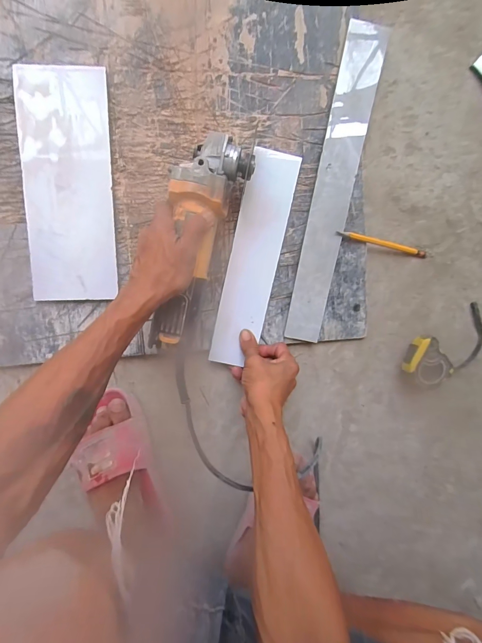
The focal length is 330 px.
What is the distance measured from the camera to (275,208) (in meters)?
0.453

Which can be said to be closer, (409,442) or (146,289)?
(146,289)

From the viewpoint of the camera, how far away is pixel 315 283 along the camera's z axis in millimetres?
464

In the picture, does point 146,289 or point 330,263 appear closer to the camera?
point 146,289

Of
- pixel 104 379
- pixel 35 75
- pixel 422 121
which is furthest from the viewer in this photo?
pixel 422 121

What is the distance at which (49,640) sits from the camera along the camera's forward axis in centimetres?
13.1

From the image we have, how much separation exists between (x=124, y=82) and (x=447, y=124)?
17.70 inches

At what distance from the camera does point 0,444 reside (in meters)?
0.253

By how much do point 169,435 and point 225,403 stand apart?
3.80 inches

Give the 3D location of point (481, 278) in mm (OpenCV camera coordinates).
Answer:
(355, -63, 487)

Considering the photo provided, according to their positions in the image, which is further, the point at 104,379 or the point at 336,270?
the point at 336,270

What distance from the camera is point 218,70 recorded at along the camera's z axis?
0.438 m

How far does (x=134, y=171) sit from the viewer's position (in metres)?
0.452

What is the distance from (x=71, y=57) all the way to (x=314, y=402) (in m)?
0.582

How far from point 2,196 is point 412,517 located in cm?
80.8

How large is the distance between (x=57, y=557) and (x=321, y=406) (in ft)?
1.339

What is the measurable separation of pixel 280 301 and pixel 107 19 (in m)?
0.429

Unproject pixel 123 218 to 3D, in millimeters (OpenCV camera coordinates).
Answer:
(-164, -143, 460)

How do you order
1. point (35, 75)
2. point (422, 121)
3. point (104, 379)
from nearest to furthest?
1. point (104, 379)
2. point (35, 75)
3. point (422, 121)

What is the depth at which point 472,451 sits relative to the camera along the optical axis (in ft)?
1.721

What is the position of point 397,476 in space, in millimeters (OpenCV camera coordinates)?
(261, 258, 551)

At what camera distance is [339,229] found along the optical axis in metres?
0.452

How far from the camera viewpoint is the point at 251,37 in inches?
17.00
